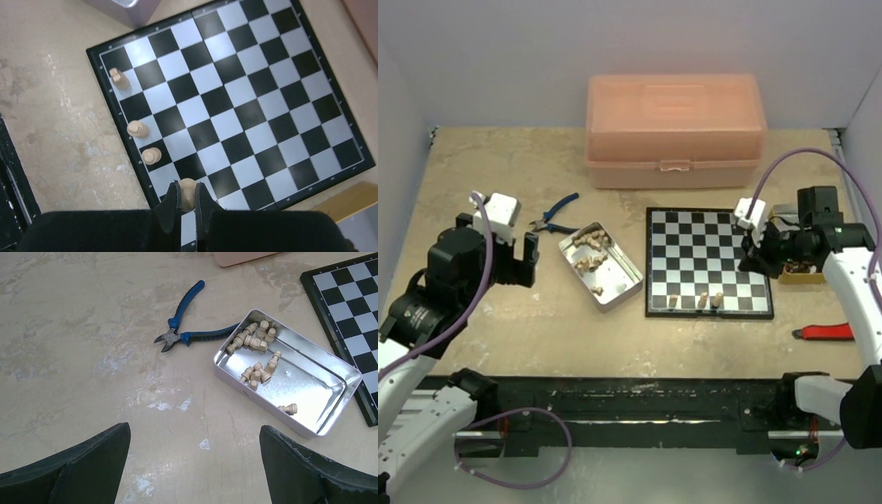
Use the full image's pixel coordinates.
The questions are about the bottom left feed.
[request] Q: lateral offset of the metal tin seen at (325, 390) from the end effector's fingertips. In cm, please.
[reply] 19.7 cm right
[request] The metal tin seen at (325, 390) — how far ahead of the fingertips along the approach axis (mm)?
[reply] around 175 mm
